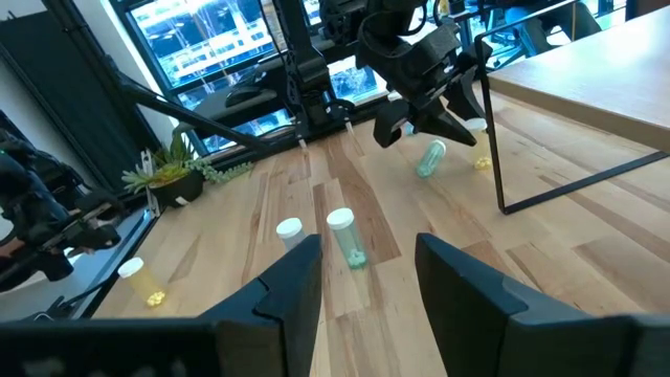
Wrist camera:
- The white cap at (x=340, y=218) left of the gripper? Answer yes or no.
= Yes
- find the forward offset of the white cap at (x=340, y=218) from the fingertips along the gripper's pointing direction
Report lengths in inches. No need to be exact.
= 8
